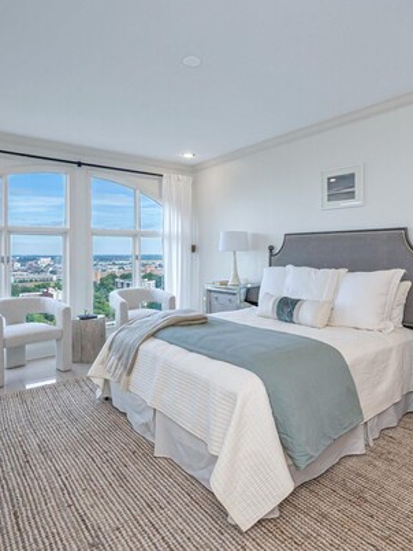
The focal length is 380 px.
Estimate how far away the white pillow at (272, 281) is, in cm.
400.0
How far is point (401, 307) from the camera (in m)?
3.215
